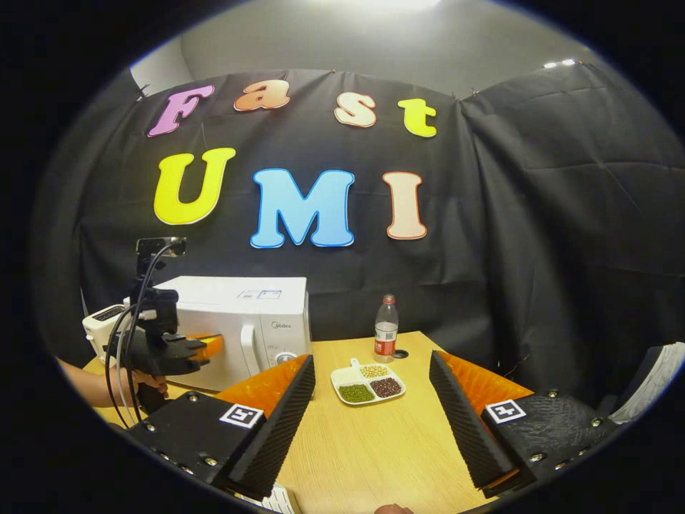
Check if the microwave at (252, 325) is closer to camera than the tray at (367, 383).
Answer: Yes
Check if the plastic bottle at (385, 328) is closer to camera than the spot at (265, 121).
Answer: Yes
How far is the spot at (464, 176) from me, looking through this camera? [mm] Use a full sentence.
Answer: Along the camera's viewing axis, the spot at (464, 176) is 801 millimeters out.
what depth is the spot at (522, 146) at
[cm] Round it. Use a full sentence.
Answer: The distance between the lens and the spot at (522, 146) is 56 centimeters.
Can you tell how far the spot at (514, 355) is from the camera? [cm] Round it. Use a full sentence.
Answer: The camera sees the spot at (514, 355) at a depth of 60 centimeters.
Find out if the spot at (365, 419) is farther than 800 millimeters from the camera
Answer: No
